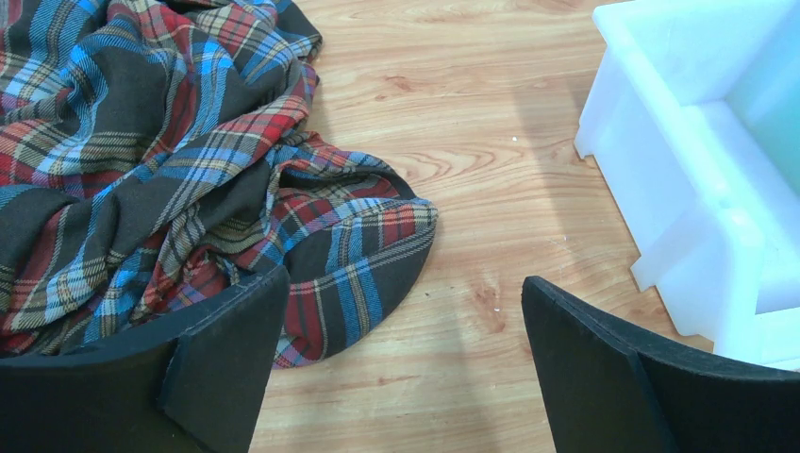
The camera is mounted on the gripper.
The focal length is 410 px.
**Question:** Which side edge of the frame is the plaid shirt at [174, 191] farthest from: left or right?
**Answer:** Right.

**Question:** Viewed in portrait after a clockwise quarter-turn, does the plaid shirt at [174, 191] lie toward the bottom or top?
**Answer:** Top.

